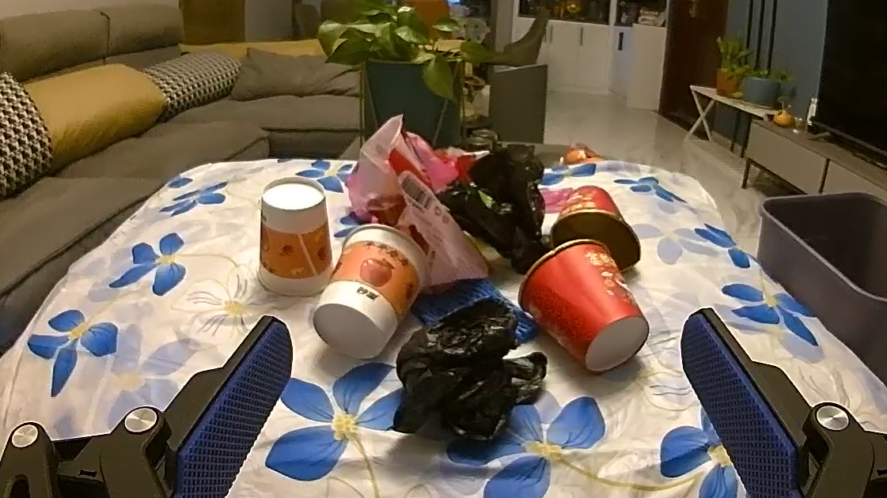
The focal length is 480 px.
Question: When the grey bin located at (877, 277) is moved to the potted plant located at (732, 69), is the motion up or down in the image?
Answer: Up.

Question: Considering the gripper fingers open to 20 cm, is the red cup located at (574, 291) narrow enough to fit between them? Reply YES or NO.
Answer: YES.

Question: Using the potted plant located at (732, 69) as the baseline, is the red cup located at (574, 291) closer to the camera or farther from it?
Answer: Closer.

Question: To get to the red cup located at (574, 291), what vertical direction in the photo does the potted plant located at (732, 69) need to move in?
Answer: Down.

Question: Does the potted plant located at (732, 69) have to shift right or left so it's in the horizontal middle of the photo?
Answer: Left.

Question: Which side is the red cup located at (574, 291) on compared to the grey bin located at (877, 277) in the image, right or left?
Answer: Left.

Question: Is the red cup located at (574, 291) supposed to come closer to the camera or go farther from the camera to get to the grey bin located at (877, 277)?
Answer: Farther.

